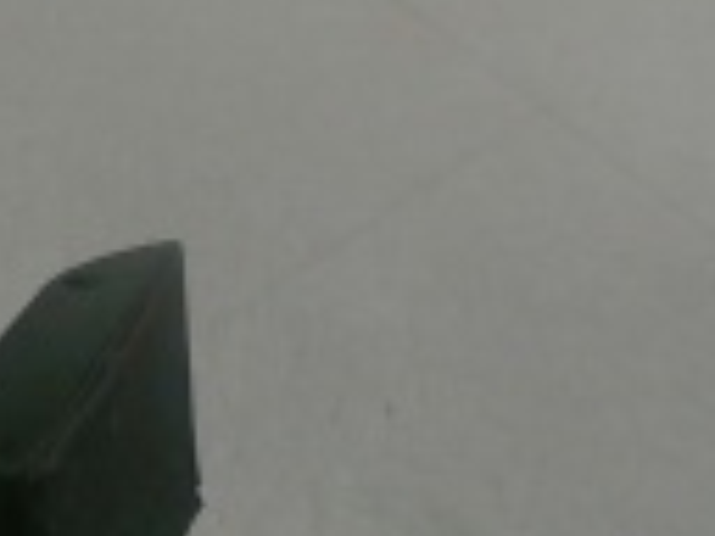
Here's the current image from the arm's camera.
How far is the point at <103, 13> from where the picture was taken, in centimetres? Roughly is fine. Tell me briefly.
Measured from the camera, the point at <103, 13> is 21 centimetres away.
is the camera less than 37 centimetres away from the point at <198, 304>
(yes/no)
Yes.
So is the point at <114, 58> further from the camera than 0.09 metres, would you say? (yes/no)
Yes.
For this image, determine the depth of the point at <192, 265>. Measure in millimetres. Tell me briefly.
In camera coordinates, the point at <192, 265> has a depth of 175 millimetres.
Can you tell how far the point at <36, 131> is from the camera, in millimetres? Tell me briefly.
Seen from the camera, the point at <36, 131> lies at a depth of 191 millimetres.
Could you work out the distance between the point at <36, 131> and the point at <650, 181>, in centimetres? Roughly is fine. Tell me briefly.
Between the point at <36, 131> and the point at <650, 181>, the distance is 10 centimetres.
